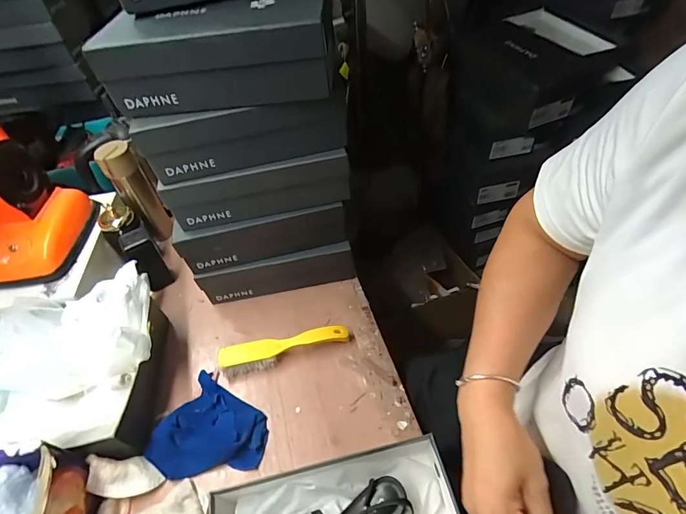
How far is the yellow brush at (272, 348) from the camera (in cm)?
68.1
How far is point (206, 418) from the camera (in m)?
0.581
